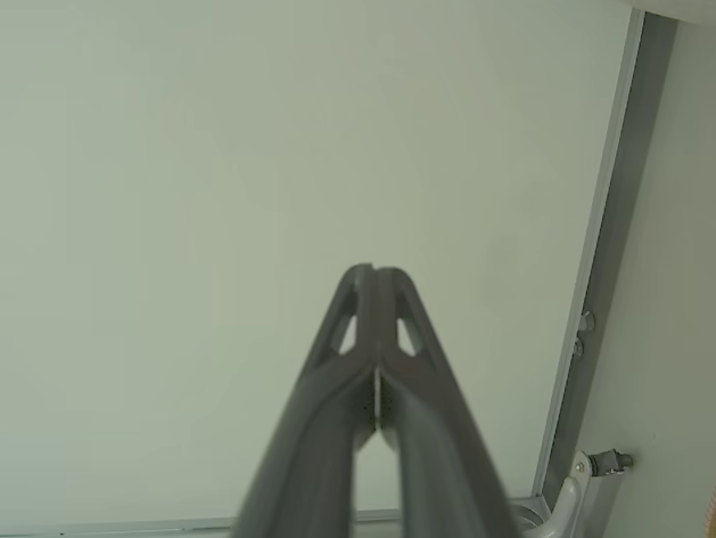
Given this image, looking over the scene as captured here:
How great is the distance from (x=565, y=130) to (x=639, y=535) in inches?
24.49

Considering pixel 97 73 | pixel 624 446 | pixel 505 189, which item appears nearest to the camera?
pixel 97 73

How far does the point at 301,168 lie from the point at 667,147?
19.77 inches

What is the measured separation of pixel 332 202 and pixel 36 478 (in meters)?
0.726

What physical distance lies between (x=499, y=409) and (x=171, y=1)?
80.7cm

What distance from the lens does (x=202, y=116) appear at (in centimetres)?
71.5

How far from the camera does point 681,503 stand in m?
0.760

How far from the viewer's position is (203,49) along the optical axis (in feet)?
2.221

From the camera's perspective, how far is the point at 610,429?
937mm

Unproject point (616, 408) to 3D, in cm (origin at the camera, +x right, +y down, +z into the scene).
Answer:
(41.9, 22.6, 91.2)

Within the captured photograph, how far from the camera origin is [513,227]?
81.9 cm

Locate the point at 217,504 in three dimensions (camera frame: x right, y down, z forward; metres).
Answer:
(-0.254, 0.430, 1.039)

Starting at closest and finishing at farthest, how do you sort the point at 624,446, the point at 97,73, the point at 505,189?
the point at 97,73, the point at 505,189, the point at 624,446

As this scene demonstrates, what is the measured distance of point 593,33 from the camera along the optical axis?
697mm

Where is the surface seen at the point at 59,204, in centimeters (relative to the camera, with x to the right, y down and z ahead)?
(-40.8, -8.7, 75.5)

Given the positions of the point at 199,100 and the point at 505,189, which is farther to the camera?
the point at 505,189

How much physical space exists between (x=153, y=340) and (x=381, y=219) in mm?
401

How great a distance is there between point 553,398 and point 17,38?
37.95 inches

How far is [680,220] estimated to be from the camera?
733 mm

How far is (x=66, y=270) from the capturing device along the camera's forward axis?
802 mm

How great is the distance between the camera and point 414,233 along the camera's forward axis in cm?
81.3

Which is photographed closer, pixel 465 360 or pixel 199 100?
pixel 199 100

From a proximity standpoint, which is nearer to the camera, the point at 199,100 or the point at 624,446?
the point at 199,100
